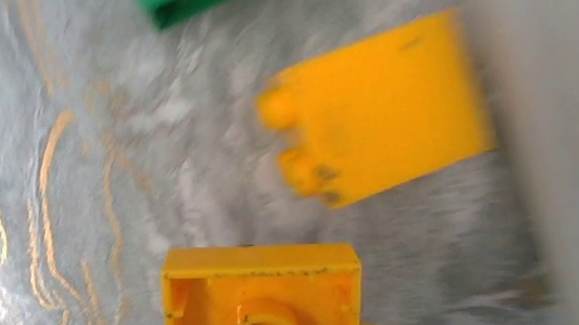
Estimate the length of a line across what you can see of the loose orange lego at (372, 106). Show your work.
Physical size ≈ 3.1 cm
Endpoints: (350, 45), (401, 183)
Size in pixels = √((401 − 350)² + (183 − 45)²) = 147 px
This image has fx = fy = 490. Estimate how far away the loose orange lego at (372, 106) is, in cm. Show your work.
Distance from the camera = focal length × physical size ÷ size in pixels = 490 × 3.1 ÷ 147 = 10.3 cm
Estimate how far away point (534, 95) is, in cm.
10.5
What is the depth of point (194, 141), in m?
0.131
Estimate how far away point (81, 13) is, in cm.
12.4
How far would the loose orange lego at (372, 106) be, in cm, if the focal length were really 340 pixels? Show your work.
Distance from the camera = focal length × physical size ÷ size in pixels = 340 × 3.1 ÷ 147 = 7.2 cm
